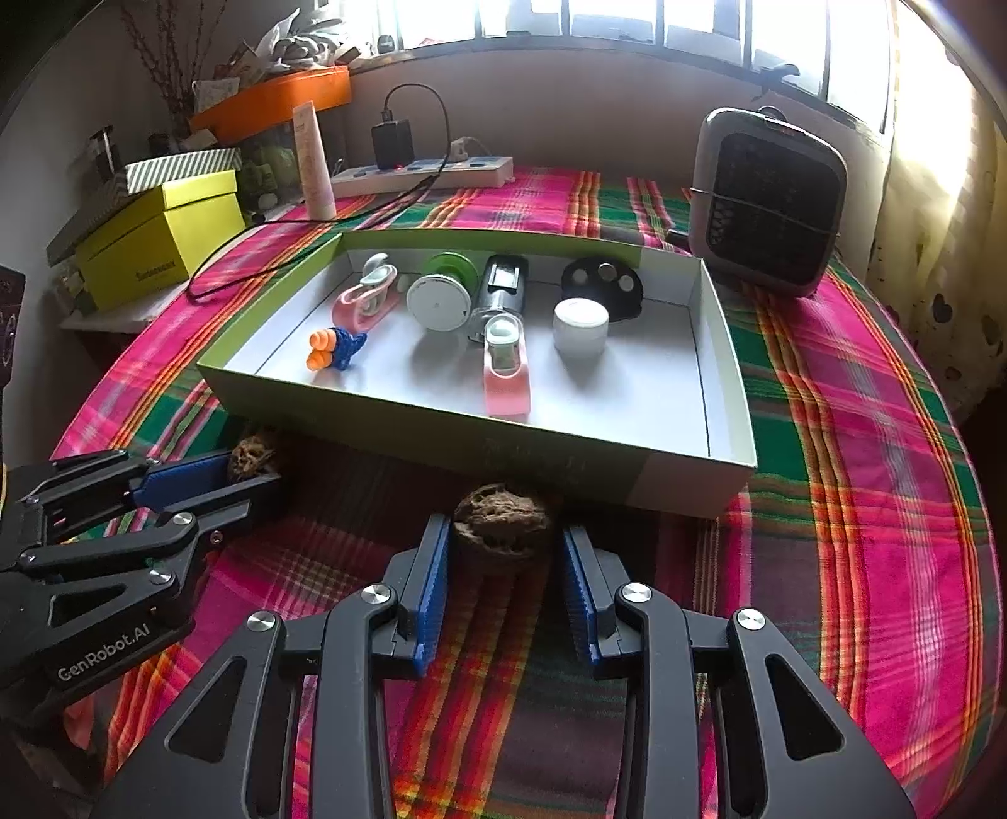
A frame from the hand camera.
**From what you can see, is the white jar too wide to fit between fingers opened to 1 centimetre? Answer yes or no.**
yes

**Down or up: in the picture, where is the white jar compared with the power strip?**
down

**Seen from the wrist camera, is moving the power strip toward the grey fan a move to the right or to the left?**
right

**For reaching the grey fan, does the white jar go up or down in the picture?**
up

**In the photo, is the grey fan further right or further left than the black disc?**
right

